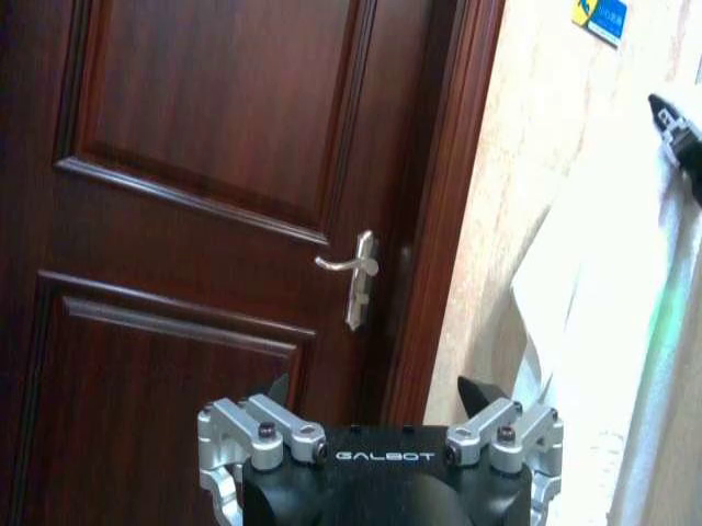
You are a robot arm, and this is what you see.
From the viewpoint of this photo, the spot at (385, 111) is 681 mm away.
Relative to the camera, the spot at (294, 130) sits at a depth of 642 mm.
The depth of the spot at (555, 80) is 674 mm.
